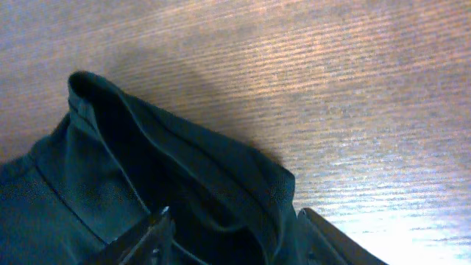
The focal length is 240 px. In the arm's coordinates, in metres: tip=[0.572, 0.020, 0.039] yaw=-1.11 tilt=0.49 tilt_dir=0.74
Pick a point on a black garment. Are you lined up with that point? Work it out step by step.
Black garment: at (126, 161)
Spot straight below the gripper: (238, 208)
Error right in the image ≈ -0.058 m
Error up in the image ≈ 0.020 m
Image right, in the arm's axes = (cos(yaw), sin(yaw)) = (cos(-1.11), sin(-1.11)) = (0.445, -0.896)
Image up, in the arm's axes = (-sin(yaw), cos(yaw)) = (0.896, 0.445)
Move = error right × image right + error up × image up = -0.058 × (0.445, -0.896) + 0.020 × (0.896, 0.445) = (-0.008, 0.061) m
Target = tip + move = (0.572, 0.020) + (-0.008, 0.061) = (0.564, 0.081) m
Distance to move = √((-0.008)² + 0.061²) = 0.062 m
Lined up (within 0.02 m)? 0.062 ≥ 0.02, so no
